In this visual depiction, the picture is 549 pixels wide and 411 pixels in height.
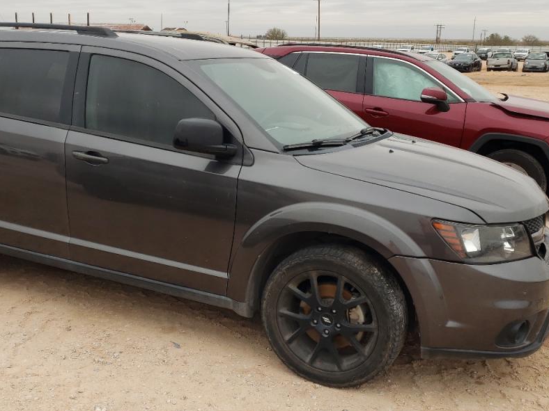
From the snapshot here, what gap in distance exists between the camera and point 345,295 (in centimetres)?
355

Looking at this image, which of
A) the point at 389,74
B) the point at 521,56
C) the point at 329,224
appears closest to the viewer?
the point at 329,224

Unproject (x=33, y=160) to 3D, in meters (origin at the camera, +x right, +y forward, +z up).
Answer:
(-1.51, 4.19, 0.28)

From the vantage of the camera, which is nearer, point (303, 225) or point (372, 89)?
point (303, 225)

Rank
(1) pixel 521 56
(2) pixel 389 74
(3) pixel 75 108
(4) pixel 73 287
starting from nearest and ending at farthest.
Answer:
1. (3) pixel 75 108
2. (4) pixel 73 287
3. (2) pixel 389 74
4. (1) pixel 521 56

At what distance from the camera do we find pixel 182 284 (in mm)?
3962

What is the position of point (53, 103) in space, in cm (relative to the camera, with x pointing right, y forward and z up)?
(-139, 424, 64)

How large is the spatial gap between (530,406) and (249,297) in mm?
1605

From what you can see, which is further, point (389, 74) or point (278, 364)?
point (389, 74)

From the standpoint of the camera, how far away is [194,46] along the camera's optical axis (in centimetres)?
442

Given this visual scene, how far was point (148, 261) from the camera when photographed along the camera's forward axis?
4.00 metres

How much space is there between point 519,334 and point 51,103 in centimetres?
304

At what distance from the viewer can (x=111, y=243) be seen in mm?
4088

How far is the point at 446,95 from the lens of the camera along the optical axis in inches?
293

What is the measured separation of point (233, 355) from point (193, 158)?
120 centimetres

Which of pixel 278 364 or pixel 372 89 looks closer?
pixel 278 364

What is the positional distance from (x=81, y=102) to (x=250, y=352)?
1.85 m

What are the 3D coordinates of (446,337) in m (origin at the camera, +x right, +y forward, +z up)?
(0.86, 3.42, -0.66)

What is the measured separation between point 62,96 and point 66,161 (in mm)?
433

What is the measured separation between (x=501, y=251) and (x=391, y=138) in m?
1.35

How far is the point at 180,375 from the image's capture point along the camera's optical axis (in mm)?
3750

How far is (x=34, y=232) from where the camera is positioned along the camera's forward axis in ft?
14.2

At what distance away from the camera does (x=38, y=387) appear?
11.6ft
